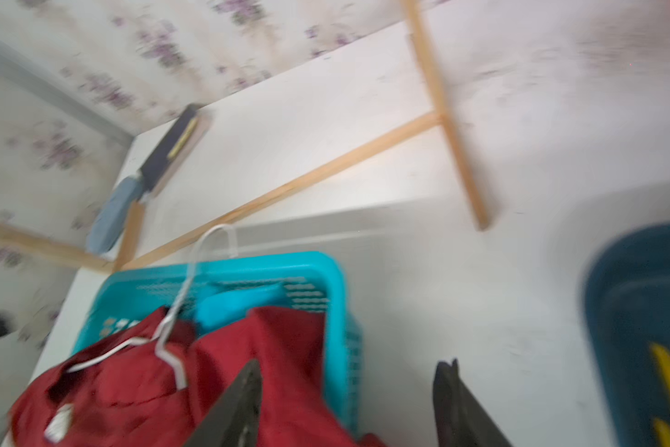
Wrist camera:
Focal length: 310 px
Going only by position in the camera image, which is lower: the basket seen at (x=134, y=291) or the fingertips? the fingertips
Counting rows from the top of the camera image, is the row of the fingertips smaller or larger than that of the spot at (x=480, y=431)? smaller
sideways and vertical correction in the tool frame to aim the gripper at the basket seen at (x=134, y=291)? left by 10.3 in; down by 6.8 in
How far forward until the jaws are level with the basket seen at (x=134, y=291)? 9.1 in
